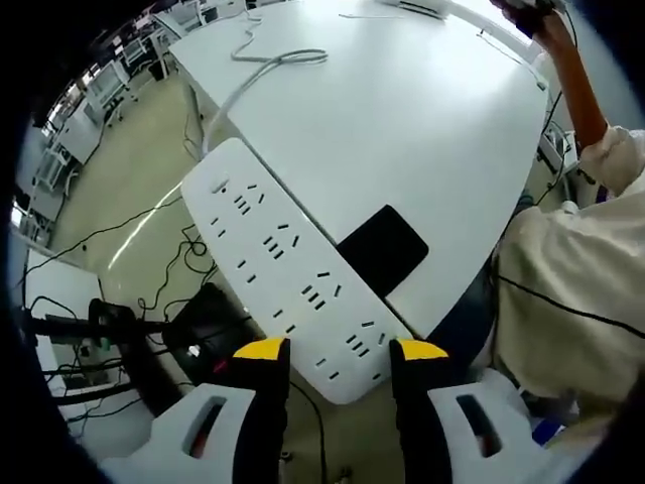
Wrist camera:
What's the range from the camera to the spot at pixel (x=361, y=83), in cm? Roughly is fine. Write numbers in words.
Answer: twenty-one centimetres
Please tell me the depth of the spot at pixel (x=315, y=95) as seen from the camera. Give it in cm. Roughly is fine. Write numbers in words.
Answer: twenty centimetres
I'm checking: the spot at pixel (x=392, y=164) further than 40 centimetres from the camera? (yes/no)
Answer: no
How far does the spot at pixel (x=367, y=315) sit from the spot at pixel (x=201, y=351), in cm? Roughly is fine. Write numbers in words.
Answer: ninety-three centimetres
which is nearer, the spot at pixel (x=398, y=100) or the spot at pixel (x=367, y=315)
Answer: the spot at pixel (x=367, y=315)
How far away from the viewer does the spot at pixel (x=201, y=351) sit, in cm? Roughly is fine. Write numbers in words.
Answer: sixty-nine centimetres
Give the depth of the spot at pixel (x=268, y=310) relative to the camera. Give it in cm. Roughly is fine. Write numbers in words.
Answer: thirteen centimetres
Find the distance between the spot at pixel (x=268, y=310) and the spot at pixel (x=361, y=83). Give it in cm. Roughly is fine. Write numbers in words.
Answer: twenty-seven centimetres
